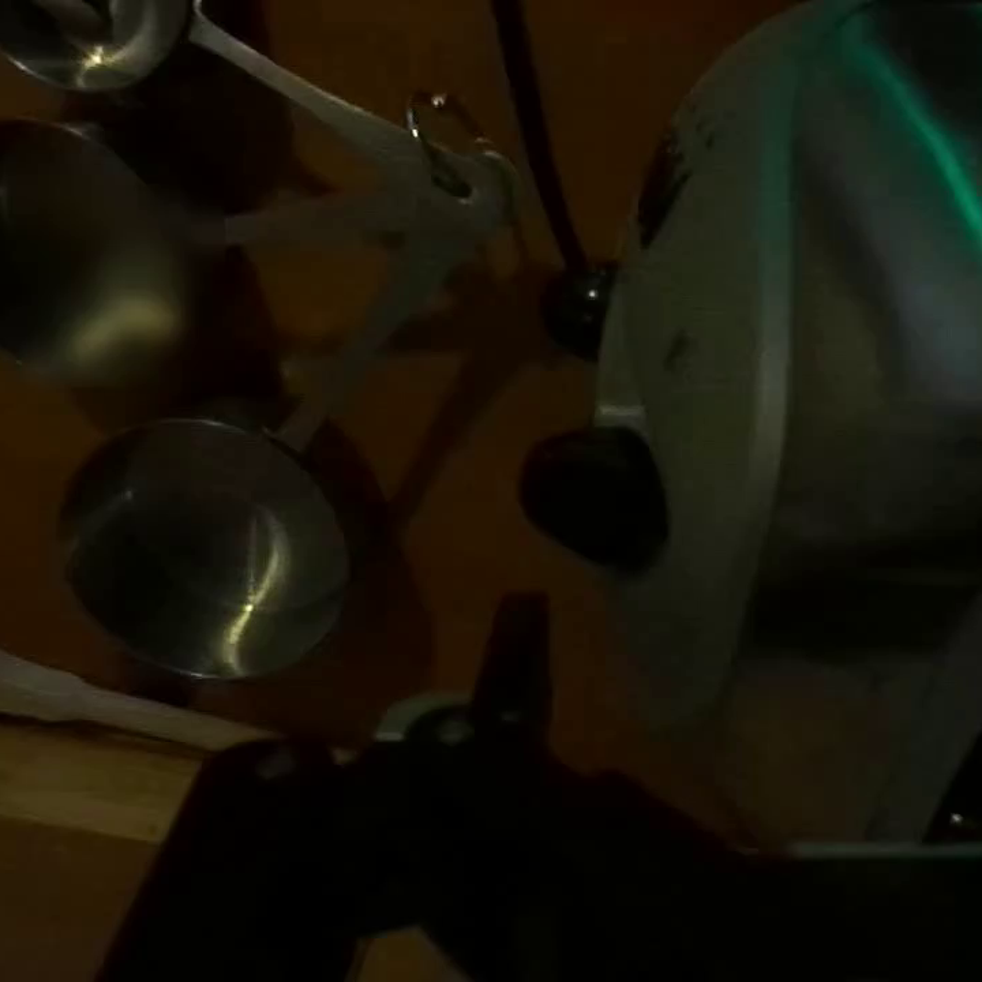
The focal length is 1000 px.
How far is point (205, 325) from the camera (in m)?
0.315
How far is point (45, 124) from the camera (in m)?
0.265
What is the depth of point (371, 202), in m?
0.279
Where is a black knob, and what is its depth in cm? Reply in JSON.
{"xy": [588, 482], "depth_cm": 15.8}
